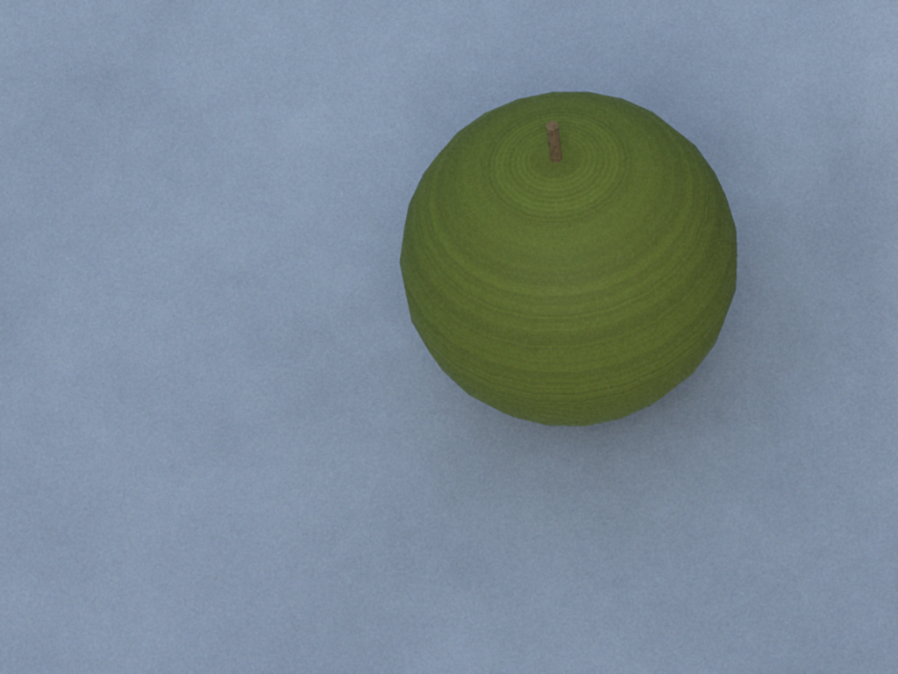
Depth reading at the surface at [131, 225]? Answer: about 61.8 centimetres
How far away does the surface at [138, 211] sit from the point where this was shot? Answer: about 62.0 centimetres
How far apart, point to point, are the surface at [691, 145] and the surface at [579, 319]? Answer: about 5.2 centimetres
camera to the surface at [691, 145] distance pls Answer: about 54.6 centimetres
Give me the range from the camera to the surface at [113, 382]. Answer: about 59.0 centimetres
